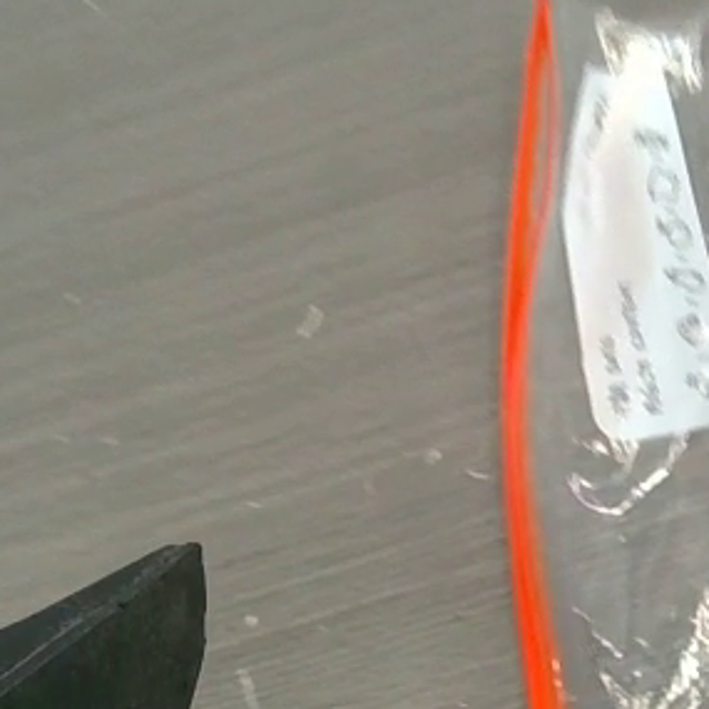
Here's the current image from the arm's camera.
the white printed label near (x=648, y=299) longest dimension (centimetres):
13.3
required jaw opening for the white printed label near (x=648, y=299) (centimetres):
4.8
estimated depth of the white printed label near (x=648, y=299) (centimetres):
33.9
